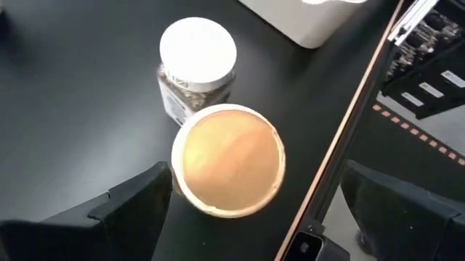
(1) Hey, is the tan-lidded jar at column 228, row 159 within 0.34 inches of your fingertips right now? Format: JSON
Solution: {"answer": false}
